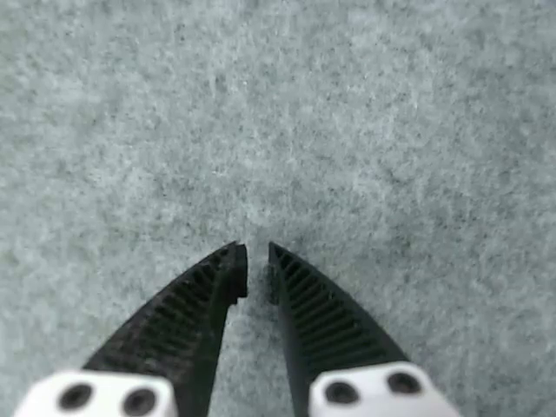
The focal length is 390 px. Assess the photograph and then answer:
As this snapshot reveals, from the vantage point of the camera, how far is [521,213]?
136 mm

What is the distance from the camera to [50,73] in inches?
5.33

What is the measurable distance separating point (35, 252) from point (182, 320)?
2.72 inches

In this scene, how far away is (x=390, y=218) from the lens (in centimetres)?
13.5

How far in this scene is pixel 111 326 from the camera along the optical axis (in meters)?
0.133

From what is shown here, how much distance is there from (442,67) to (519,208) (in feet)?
0.182

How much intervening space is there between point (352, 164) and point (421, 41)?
0.050m

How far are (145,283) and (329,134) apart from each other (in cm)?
8.1

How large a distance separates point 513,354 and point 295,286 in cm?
8.3

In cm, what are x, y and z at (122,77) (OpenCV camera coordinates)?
(-5.2, -4.3, 13.6)

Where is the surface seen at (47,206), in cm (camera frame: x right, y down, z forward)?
(-7.6, 0.1, 13.4)

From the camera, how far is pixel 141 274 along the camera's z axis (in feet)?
0.437

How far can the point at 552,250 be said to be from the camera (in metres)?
0.136

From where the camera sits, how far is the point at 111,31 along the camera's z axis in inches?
5.37

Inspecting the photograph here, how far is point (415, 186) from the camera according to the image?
0.136 metres

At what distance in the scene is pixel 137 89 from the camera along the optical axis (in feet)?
0.446

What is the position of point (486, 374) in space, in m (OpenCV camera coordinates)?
(0.072, 0.058, 0.133)

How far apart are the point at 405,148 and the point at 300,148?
0.119 feet
